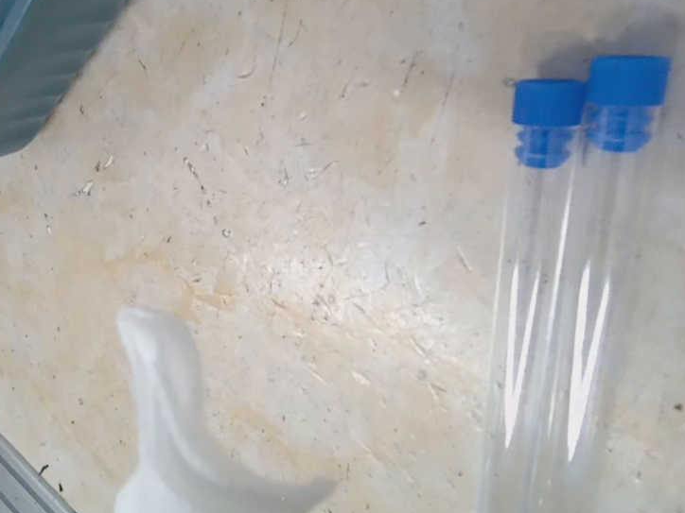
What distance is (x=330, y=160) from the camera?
21.8 cm

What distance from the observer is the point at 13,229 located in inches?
12.60

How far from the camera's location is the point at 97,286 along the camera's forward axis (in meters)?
0.296

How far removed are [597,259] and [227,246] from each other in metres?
0.125

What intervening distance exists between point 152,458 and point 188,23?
0.198 meters

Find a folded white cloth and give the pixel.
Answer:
(185, 476)

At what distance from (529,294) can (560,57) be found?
6.2 cm

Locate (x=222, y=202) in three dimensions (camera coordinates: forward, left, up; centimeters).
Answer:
(24.5, 4.8, 1.9)

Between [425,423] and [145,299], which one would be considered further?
[145,299]

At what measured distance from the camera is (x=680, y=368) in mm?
190

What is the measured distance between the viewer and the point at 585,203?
7.31 inches

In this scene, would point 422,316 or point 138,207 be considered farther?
point 138,207

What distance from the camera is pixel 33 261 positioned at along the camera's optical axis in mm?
319

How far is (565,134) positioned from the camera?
17.8 centimetres

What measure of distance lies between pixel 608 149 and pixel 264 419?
0.517ft

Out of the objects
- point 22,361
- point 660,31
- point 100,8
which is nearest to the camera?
point 660,31

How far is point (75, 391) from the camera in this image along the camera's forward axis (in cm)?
32.7

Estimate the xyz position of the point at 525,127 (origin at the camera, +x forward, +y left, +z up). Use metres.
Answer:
(0.178, -0.044, 0.032)
